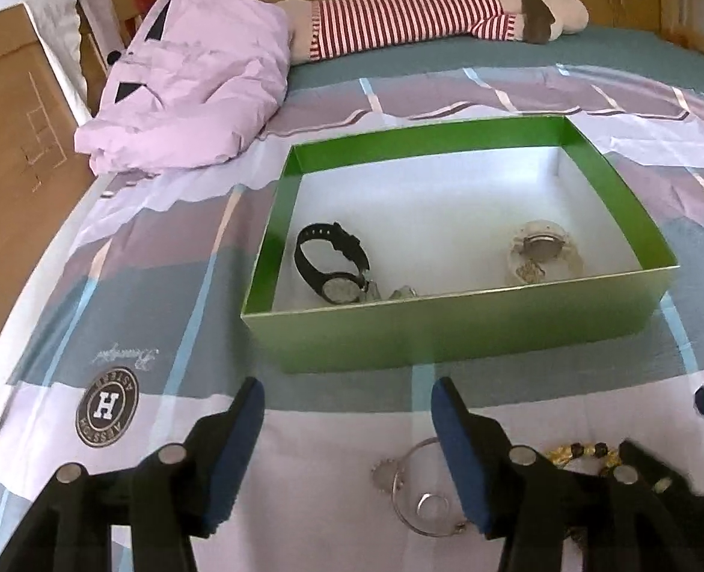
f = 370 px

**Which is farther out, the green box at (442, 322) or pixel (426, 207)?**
pixel (426, 207)

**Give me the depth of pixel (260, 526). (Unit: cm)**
Maybe 18 centimeters.

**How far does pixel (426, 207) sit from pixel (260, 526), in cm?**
29 centimeters or so.

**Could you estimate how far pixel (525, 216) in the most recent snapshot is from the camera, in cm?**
Looks like 30 centimeters.

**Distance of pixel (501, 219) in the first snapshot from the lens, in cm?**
Approximately 31 centimeters.

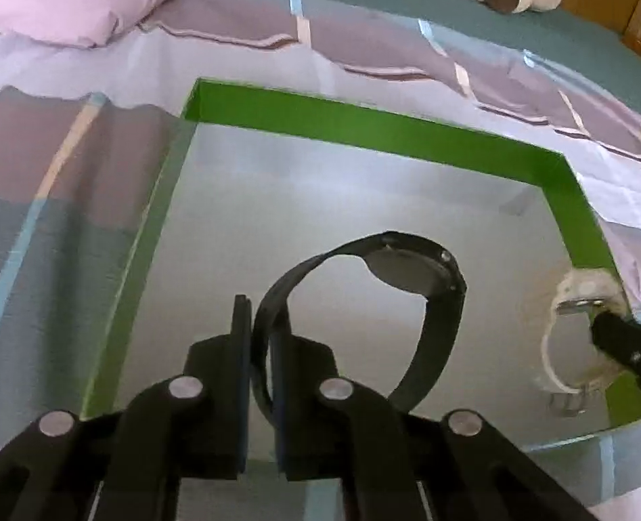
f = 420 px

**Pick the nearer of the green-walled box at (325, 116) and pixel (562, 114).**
the green-walled box at (325, 116)

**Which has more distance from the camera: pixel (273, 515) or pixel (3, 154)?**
Pixel (3, 154) lies farther out.

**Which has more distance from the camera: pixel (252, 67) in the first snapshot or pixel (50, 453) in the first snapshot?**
Pixel (252, 67) in the first snapshot, by depth.

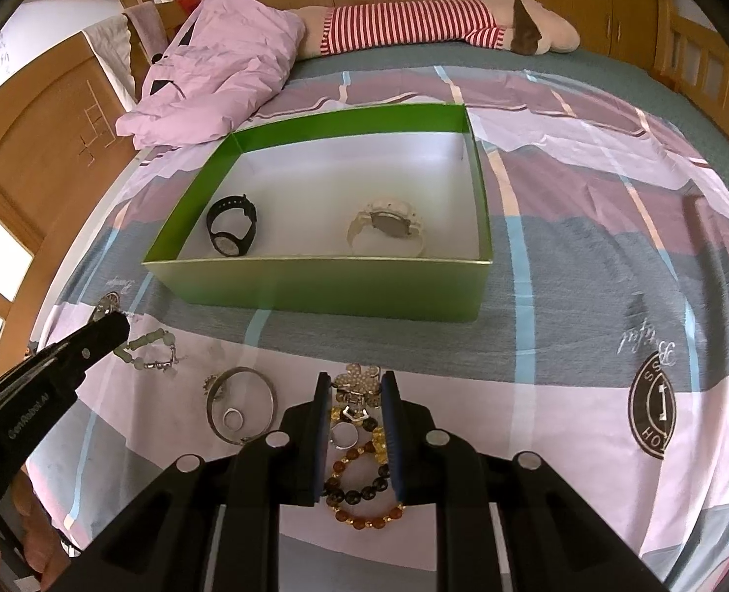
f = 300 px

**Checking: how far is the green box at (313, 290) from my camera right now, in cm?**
The camera is 20 centimeters from the green box at (313, 290).

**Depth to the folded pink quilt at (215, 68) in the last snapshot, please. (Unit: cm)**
Around 43 centimeters.

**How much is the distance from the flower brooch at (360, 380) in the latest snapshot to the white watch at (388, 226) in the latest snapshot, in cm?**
They're about 15 centimeters apart.

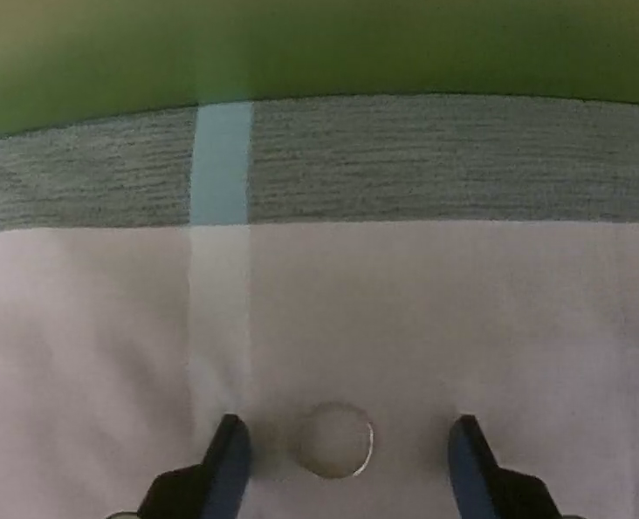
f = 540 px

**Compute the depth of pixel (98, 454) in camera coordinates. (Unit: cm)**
Looks like 12 centimeters.

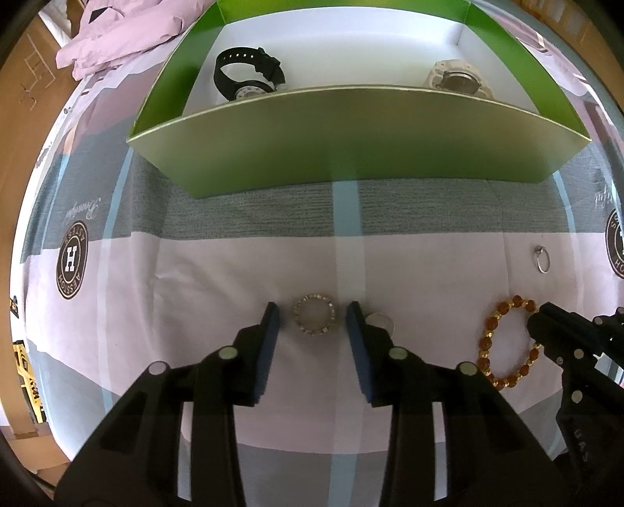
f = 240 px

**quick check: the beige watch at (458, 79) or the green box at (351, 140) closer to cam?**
It's the green box.

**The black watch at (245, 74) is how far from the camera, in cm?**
Close to 17 centimeters.

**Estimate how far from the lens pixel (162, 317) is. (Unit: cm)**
Close to 12 centimeters.

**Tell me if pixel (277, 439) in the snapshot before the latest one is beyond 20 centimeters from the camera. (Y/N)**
N

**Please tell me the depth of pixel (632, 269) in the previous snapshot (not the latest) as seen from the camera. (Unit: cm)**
Roughly 13 centimeters from the viewpoint.

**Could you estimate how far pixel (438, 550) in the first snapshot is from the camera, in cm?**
It's roughly 16 centimeters from the lens.

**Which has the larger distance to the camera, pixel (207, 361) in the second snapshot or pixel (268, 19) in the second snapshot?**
The farther one is pixel (268, 19) in the second snapshot.

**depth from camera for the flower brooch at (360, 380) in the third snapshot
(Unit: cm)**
Looks like 12 centimeters.

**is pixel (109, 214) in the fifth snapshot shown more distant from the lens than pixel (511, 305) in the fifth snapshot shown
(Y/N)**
Y

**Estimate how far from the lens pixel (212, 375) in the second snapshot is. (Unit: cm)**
That's 9 centimeters.

